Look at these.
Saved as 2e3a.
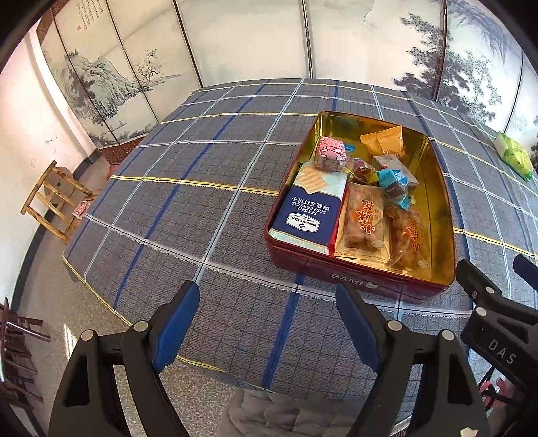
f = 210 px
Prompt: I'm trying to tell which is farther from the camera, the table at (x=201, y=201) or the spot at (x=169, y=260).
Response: table at (x=201, y=201)

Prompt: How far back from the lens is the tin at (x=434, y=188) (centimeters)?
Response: 19.4

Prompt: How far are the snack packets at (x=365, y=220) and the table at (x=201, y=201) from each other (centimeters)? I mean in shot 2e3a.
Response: 20.2

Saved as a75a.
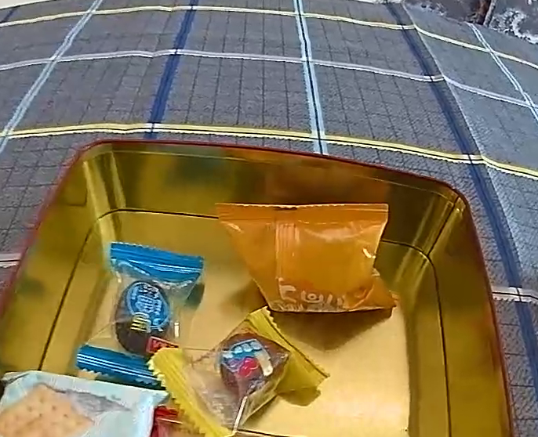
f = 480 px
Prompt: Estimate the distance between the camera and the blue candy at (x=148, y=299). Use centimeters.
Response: 18.4

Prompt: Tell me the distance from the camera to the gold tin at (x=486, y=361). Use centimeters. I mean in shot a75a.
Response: 16.0

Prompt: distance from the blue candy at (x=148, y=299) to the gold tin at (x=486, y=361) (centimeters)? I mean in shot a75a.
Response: 13.2

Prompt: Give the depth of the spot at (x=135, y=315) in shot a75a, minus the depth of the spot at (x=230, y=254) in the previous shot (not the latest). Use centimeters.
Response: -4.0

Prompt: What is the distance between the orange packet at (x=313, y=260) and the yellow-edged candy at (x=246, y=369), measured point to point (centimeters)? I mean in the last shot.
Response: 5.4

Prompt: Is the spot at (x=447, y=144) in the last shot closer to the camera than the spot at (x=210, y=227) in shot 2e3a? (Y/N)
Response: N

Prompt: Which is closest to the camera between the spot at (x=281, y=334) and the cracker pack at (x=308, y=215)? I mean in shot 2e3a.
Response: spot at (x=281, y=334)

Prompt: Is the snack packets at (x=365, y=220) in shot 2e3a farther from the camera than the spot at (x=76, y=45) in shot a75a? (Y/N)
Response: N

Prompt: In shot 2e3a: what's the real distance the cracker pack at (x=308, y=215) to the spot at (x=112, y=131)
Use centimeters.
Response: 173.5

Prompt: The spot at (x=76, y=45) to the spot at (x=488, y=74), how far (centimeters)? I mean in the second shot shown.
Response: 37.2

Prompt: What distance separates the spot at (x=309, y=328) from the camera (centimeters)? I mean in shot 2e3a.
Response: 16.5

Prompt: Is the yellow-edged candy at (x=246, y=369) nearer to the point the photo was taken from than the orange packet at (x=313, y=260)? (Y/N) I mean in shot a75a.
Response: Y

